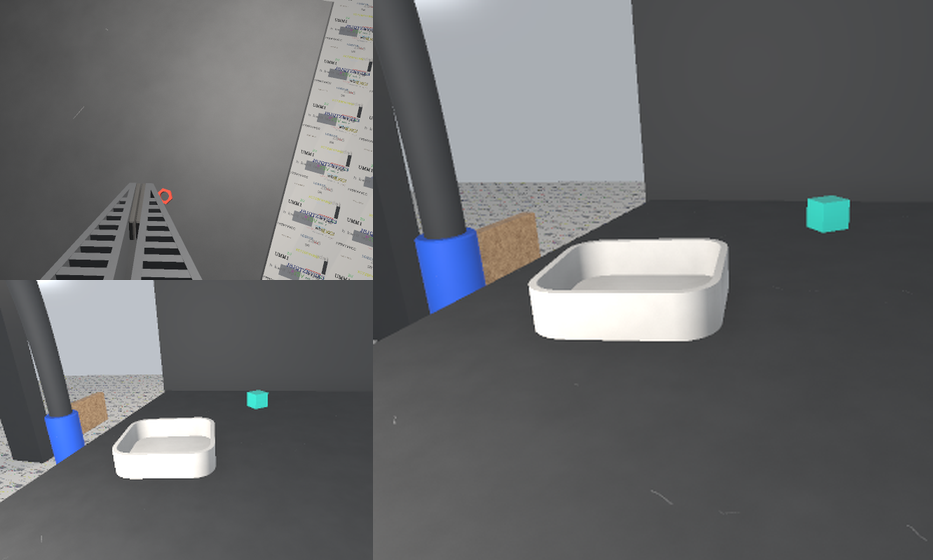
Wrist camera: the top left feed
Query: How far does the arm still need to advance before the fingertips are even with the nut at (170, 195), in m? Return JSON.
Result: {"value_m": 0.092}
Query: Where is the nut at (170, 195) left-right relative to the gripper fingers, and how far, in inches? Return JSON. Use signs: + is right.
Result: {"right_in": 0.7}
